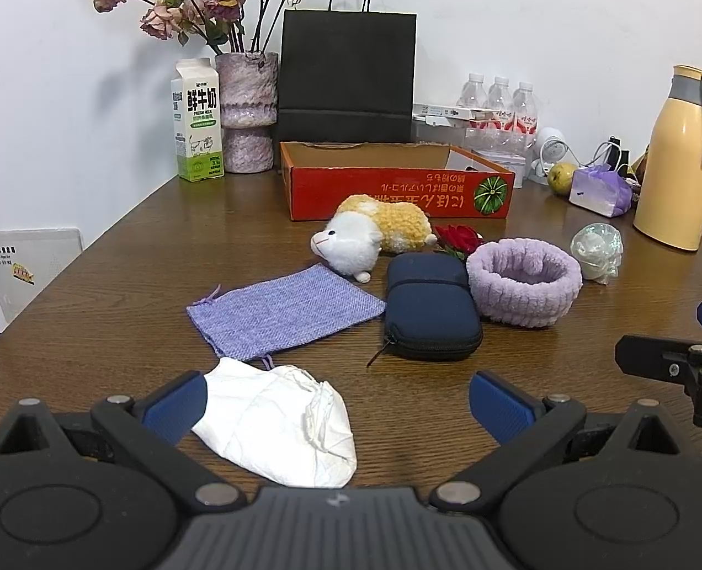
the point at [44, 420] depth: 7.0 cm.
the point at [546, 187] to the point at [432, 217] straight line: 40.2 cm.
estimated depth of the point at [622, 329]: 32.6 cm.
